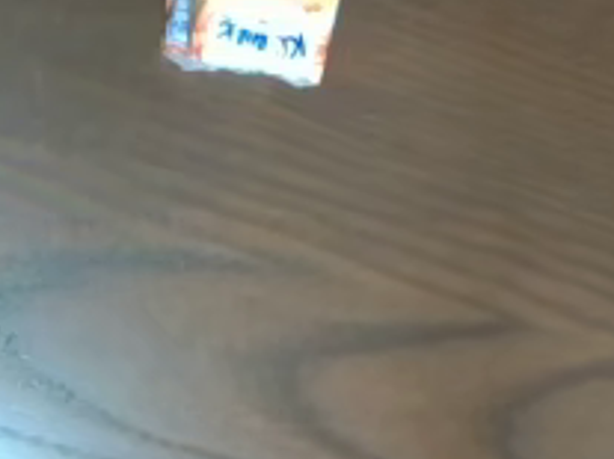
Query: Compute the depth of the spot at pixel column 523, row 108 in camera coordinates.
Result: 37.5 cm or so.
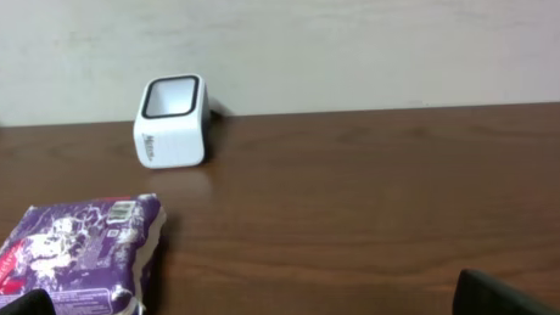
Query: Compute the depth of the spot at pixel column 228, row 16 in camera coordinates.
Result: 56.2 cm or so.
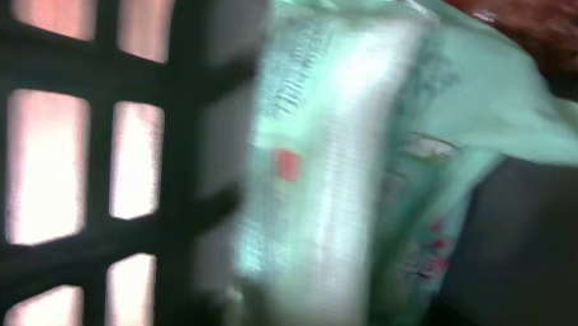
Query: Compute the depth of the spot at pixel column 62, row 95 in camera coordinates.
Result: 7.6 cm or so.
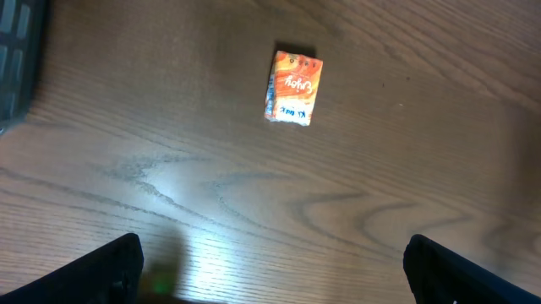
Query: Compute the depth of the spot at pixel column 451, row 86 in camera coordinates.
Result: 38.1 cm or so.
